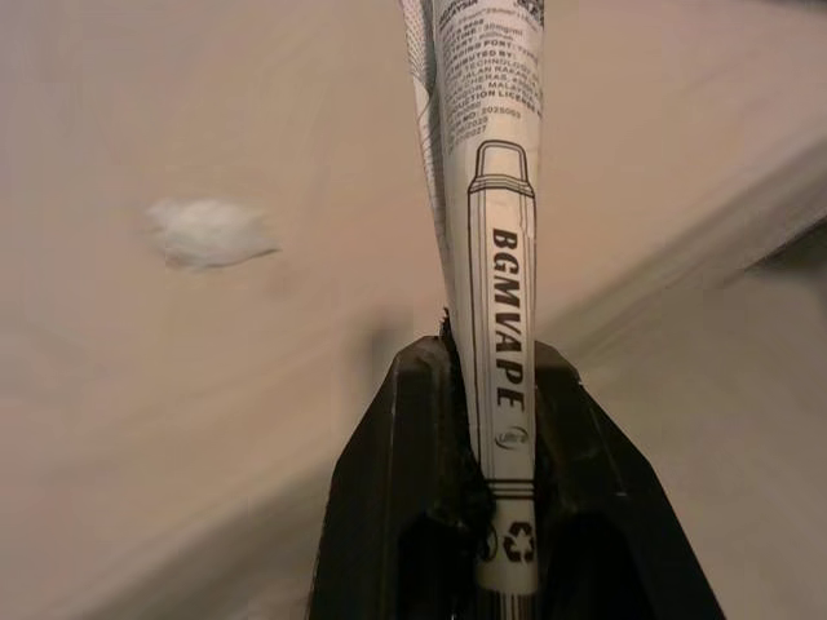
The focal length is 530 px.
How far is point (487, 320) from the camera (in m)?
0.07
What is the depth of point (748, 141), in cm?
40.7
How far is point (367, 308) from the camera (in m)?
0.36
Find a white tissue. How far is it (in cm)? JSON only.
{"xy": [199, 233], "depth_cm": 37.0}
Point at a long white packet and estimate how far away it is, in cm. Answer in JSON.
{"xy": [474, 51], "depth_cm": 8.8}
